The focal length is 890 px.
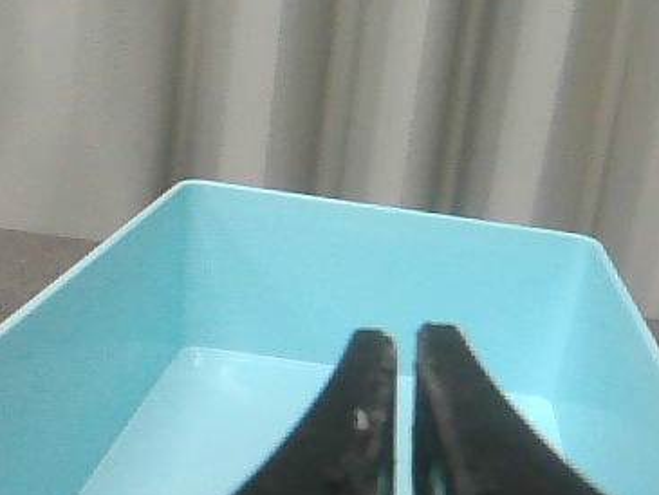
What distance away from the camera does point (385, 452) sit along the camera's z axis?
0.09 meters

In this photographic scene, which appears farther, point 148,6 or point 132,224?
point 148,6

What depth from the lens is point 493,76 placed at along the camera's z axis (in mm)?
666

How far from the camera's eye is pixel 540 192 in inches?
26.35

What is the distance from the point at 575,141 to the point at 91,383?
0.43 metres

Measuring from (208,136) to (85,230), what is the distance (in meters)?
0.12

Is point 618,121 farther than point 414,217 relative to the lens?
Yes

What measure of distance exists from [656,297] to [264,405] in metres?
0.36

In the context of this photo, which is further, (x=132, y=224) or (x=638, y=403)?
(x=132, y=224)

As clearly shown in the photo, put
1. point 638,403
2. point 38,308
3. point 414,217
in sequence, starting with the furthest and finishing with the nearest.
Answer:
1. point 414,217
2. point 638,403
3. point 38,308

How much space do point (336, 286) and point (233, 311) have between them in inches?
2.41

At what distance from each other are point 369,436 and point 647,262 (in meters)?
0.66

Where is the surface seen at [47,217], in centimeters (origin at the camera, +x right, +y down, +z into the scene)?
(-20.9, -2.3, 68.7)

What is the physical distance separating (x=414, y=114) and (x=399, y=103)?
14 millimetres

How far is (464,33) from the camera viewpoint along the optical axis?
657mm

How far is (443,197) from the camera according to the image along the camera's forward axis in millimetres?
698

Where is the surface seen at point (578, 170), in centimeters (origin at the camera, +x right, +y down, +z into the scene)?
(19.6, -6.0, 68.4)

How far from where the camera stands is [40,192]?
2.235ft

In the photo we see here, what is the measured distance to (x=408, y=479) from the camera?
10.6 cm

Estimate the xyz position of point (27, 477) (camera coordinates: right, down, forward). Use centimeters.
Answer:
(-10.5, 8.0, 33.3)

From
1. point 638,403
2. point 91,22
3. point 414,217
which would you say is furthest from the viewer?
point 91,22

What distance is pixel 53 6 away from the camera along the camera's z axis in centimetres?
63.7

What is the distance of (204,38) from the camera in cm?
66.4
